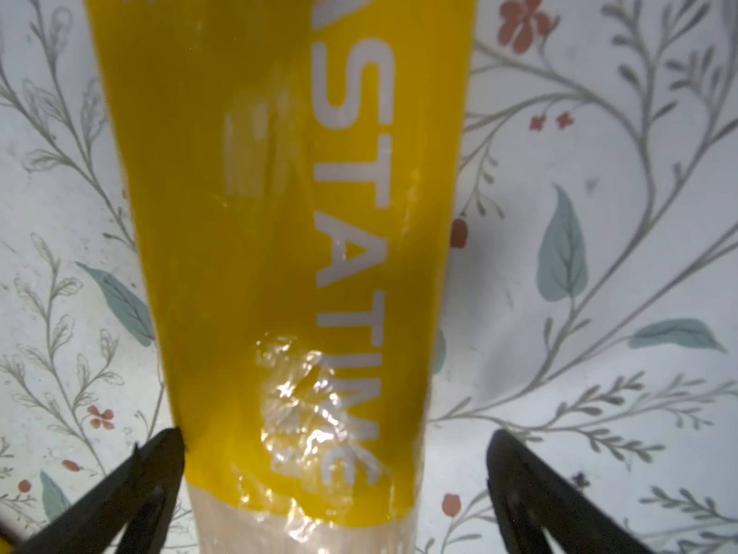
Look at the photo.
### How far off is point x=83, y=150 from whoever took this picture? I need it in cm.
8cm

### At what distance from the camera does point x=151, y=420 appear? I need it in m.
0.12m

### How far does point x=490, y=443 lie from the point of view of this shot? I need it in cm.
10cm

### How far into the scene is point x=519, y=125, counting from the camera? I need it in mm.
86mm

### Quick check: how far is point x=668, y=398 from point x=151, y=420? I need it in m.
0.18m

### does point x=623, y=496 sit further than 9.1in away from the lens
no

